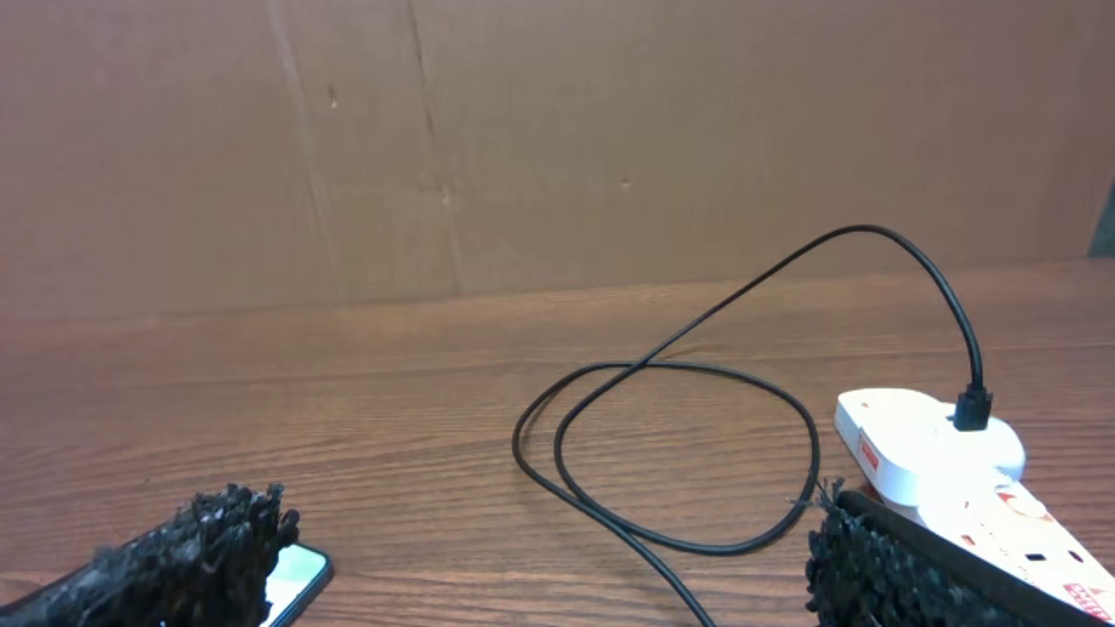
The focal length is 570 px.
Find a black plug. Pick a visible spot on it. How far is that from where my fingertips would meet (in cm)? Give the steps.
Where the fingertips would meet: pixel (551, 518), depth ≈ 9.5 cm
Black plug: pixel (973, 403), depth ≈ 27.3 cm
Forward = object depth - fingertip depth = 27.3 - 9.5 = 17.8 cm
Right of the fingertips ≈ 20.5 cm
Down from the fingertips ≈ 1.0 cm
Total distance = √(forward² + right² + down²) = √(17.8² + 20.5² + 1.0²) = 27.2 cm
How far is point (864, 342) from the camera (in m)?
0.465
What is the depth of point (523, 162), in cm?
57.5
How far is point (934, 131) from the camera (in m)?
0.531
